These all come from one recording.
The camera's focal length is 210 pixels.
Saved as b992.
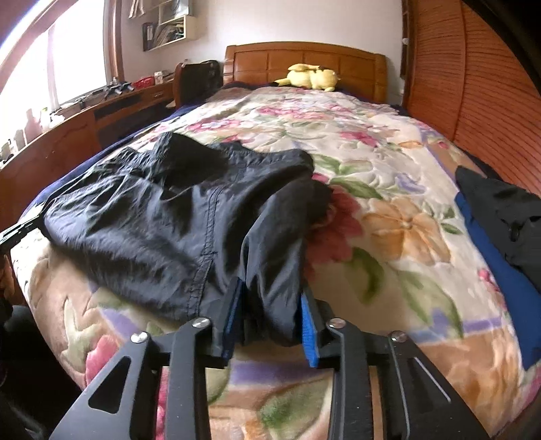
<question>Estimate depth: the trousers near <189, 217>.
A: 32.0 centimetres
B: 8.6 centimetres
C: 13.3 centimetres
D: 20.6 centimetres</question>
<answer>D</answer>
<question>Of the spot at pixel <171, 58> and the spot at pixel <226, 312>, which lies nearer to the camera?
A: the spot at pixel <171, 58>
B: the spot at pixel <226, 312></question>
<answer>B</answer>
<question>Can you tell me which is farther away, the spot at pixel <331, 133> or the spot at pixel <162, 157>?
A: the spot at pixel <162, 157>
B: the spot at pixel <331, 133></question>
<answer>B</answer>
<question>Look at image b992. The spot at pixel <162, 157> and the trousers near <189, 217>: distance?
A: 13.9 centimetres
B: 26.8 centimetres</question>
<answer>A</answer>
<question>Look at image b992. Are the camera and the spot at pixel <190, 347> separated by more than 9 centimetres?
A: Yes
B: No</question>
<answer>B</answer>
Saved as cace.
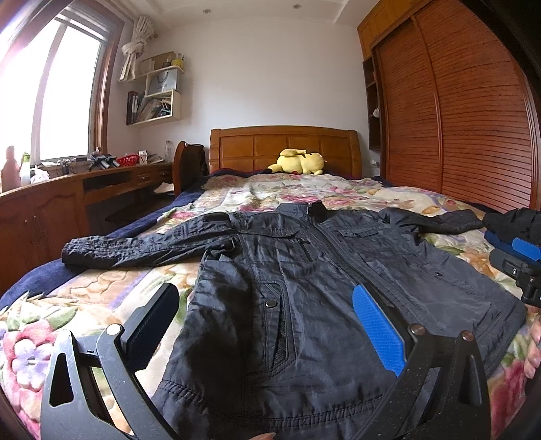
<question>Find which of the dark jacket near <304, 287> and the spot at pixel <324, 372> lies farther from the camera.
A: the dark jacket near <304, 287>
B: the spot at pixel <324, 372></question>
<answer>A</answer>
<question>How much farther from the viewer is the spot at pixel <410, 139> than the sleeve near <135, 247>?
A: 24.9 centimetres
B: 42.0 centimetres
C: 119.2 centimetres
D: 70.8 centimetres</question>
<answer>D</answer>
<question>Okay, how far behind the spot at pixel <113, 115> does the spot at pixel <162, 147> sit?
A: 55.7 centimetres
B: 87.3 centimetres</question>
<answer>A</answer>
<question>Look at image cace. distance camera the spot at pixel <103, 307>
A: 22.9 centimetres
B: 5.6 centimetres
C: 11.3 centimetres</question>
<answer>A</answer>
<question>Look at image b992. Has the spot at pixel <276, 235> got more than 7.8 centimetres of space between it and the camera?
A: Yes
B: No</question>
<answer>A</answer>
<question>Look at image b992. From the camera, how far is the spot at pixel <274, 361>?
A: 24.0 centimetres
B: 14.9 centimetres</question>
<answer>B</answer>
